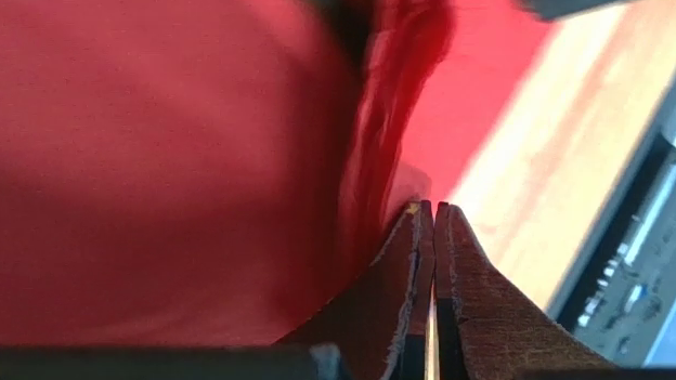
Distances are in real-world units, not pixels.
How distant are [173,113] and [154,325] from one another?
0.122 feet

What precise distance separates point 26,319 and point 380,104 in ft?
0.227

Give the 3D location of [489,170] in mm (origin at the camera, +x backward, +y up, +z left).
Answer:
(-188, 5, -41)

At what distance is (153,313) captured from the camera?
4.85 inches

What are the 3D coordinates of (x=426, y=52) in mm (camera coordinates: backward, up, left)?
(-137, 27, -18)

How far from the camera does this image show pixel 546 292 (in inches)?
9.97

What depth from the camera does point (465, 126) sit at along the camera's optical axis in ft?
0.528

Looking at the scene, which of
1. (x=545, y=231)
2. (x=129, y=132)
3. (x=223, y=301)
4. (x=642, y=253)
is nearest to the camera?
(x=129, y=132)

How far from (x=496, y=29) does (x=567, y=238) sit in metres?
0.117

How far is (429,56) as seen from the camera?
137 millimetres

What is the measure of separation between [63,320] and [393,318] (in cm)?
5.4

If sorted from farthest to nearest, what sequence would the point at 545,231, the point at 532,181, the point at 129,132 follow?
the point at 545,231 → the point at 532,181 → the point at 129,132

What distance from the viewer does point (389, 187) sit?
0.143 meters

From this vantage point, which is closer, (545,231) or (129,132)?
(129,132)

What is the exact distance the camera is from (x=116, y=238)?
0.370 feet

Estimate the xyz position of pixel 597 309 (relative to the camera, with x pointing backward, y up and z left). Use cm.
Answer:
(-29.5, -5.1, -11.2)

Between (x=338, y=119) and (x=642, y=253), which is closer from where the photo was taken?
(x=338, y=119)

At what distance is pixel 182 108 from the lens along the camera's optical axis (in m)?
0.111

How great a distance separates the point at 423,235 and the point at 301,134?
2.9 cm

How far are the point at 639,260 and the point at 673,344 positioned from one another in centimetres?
13.4

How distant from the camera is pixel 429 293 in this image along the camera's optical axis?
9.8 cm

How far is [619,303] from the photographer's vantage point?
31.6 centimetres

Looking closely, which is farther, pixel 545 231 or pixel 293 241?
pixel 545 231
